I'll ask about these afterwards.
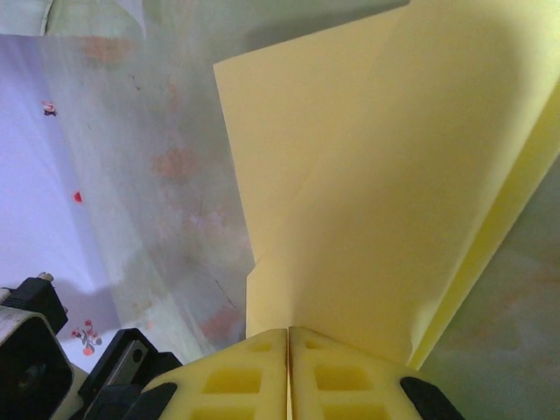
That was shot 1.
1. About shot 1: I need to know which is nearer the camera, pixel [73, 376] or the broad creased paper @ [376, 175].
The broad creased paper @ [376, 175].
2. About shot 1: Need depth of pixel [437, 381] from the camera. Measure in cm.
Approximately 7.1 centimetres.
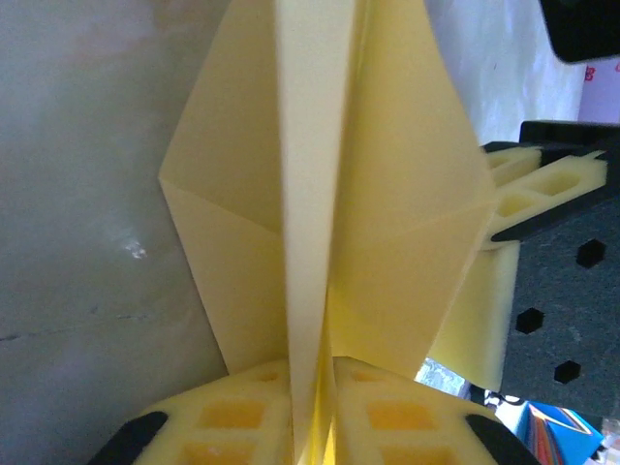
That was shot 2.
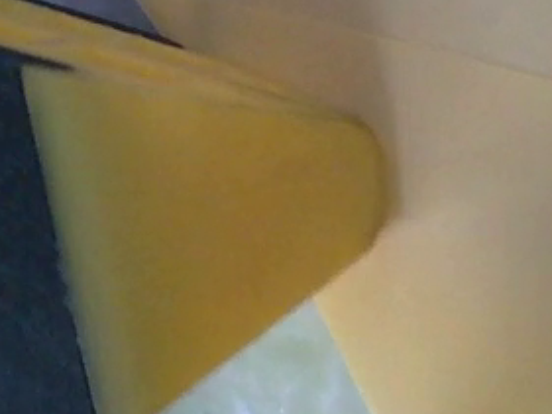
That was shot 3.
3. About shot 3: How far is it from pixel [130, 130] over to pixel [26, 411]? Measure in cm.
Approximately 2.8 centimetres.
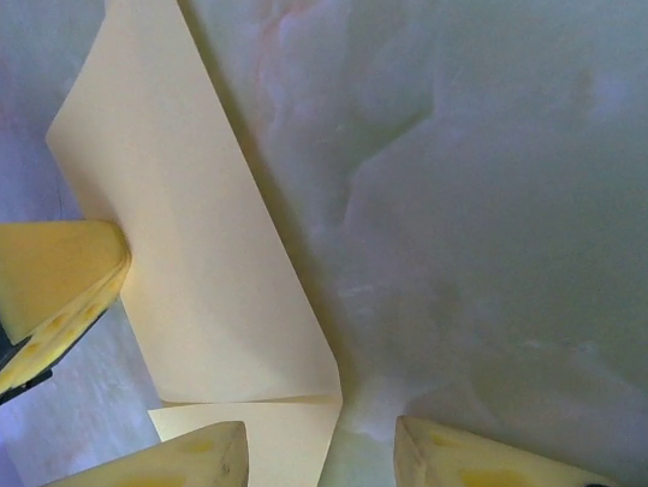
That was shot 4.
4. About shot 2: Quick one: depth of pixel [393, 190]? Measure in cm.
Approximately 7.3 centimetres.
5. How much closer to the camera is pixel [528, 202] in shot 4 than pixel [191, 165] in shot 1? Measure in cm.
8.6 centimetres.
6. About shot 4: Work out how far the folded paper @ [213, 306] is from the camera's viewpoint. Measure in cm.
Approximately 12.6 centimetres.
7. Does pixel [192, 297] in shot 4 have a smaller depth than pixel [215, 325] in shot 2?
No.
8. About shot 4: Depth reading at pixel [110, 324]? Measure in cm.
Approximately 18.2 centimetres.
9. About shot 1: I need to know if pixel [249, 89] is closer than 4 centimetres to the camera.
No.
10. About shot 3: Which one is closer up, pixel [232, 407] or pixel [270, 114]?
Pixel [270, 114].
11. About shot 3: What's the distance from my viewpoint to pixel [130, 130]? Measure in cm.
Approximately 6.9 centimetres.
